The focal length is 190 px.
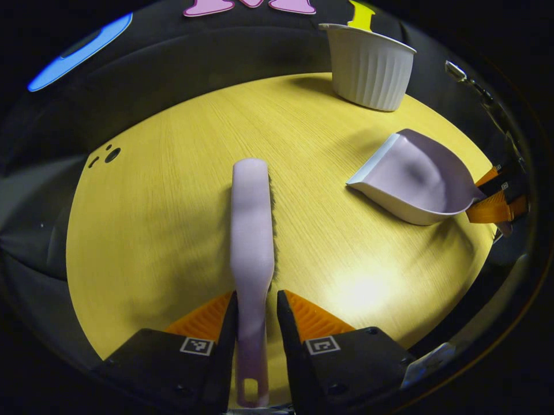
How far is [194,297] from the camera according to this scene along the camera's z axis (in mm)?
158

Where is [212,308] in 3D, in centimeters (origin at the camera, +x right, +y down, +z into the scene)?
(-4.3, 8.1, 10.7)

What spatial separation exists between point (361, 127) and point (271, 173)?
0.678 ft

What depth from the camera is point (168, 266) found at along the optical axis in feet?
0.574

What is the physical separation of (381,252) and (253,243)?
5.57 inches

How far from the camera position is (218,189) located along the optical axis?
0.224 meters

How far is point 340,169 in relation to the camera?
0.762ft

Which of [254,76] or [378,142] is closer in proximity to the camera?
[378,142]

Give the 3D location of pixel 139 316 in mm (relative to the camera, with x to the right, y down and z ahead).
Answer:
(-160, 152, 139)

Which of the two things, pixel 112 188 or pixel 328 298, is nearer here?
pixel 328 298

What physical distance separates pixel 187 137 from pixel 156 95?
21.8 centimetres

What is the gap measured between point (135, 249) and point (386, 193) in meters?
0.319

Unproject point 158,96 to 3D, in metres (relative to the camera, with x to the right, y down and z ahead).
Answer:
(-0.282, -0.323, 0.311)

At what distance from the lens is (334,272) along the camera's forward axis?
16.8cm

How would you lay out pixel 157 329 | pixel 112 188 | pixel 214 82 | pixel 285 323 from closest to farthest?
pixel 285 323
pixel 157 329
pixel 112 188
pixel 214 82

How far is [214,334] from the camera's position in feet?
0.247

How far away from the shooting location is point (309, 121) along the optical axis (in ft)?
0.948

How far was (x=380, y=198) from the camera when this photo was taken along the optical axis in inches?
7.68

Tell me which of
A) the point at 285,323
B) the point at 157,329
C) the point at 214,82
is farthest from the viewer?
the point at 214,82

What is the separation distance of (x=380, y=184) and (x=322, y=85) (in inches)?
15.06

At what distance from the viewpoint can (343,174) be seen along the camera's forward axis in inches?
8.95

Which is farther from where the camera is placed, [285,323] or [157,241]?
[157,241]

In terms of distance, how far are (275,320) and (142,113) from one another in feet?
1.859
